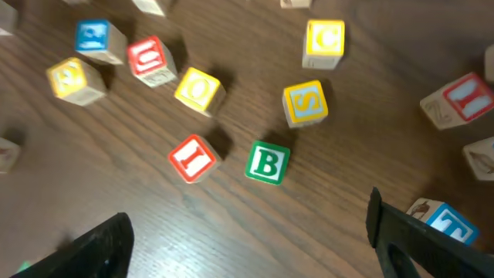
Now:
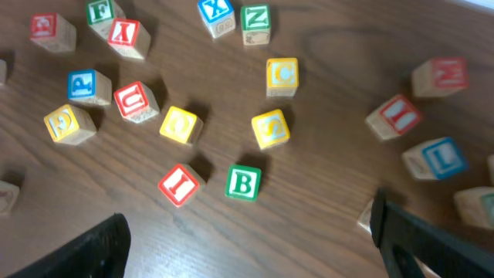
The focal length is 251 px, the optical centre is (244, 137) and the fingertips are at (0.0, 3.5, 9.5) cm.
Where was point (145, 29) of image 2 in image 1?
out of view
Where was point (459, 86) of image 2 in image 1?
out of view
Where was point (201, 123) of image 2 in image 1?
[223, 92]
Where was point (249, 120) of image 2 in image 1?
[280, 92]
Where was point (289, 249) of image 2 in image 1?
[313, 246]
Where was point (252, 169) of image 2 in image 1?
[280, 148]
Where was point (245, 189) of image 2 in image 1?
[269, 170]
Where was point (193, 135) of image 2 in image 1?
[213, 104]
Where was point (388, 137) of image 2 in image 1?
[446, 127]
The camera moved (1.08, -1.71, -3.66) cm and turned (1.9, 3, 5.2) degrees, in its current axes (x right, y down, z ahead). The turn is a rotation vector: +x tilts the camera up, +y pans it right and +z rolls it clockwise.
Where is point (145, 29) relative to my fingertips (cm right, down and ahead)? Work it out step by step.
In image 1: out of view, so can't triangulate
Depth by eye ~ 28.0 cm
Right of the camera = (x - centre x) * depth / focal length = (145 - 244) * 28.0 / 251 = -11.0 cm
Down from the camera = (y - centre y) * depth / focal length = (29 - 137) * 28.0 / 251 = -12.0 cm
From the fingertips = (right, down, depth) - fingertips = (-11.0, -12.0, 28.0) - (0.0, 3.5, 9.5) = (-11.0, -15.5, 18.5) cm
Would the fingertips close on that exact spot? no
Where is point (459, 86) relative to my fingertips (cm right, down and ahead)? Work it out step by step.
In image 1: out of view, so can't triangulate
Depth by eye ~ 23.4 cm
Right of the camera ~ 20.3 cm
Down from the camera ~ -4.8 cm
From the fingertips = (right, down, depth) - fingertips = (20.3, -4.8, 23.4) - (0.0, 3.5, 9.5) = (20.3, -8.3, 13.9) cm
Would the fingertips close on that exact spot? no
